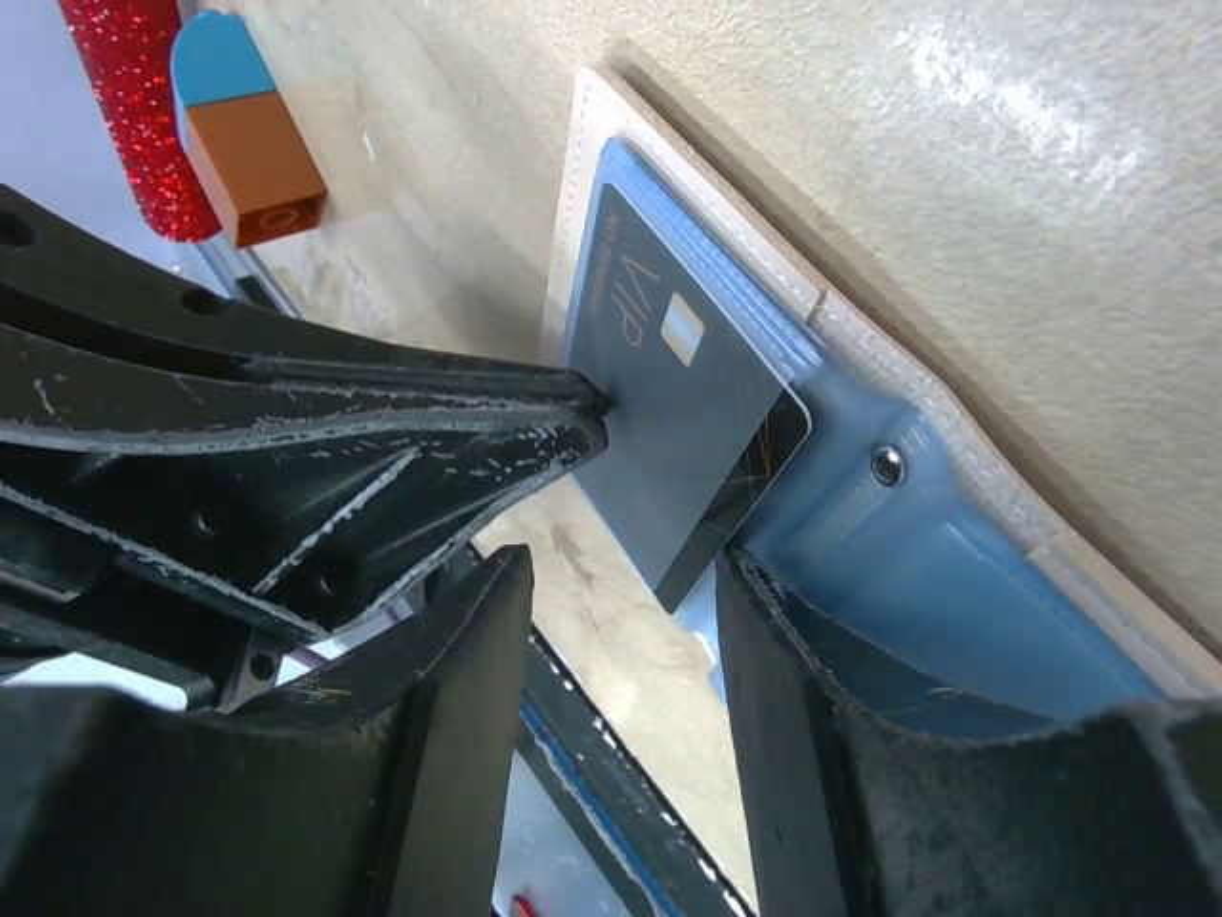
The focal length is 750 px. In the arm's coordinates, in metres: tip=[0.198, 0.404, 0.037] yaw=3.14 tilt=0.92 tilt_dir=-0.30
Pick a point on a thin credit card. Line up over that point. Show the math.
Thin credit card: at (707, 425)
Going straight down, the gripper lands at: (679, 527)
Error right in the image ≈ 0.007 m
Error up in the image ≈ 0.029 m
Image right, in the arm's axes = (cos(yaw), sin(yaw)) = (cos(3.14), sin(3.14)) = (-1.000, 0.002)
Image up, in the arm's axes = (-sin(yaw), cos(yaw)) = (-0.002, -1.000)
Move = error right × image right + error up × image up = 0.007 × (-1.000, 0.002) + 0.029 × (-0.002, -1.000) = (-0.007, -0.029) m
Goal = tip + move = (0.198, 0.404) + (-0.007, -0.029) = (0.191, 0.375) m
Length of the move = √((-0.007)² + (-0.029)²) = 0.030 m
Lined up before moving (within 0.02 m)? 0.030 ≥ 0.02, so no
